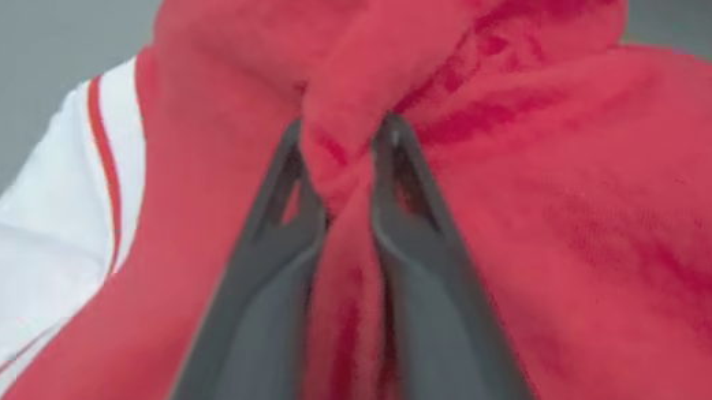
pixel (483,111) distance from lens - 3.9 inches
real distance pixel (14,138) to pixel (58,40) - 2.8 inches
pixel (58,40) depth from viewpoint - 16.9 inches
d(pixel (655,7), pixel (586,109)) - 14.4 inches
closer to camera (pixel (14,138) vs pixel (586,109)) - pixel (586,109)
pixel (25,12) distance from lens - 17.1 inches
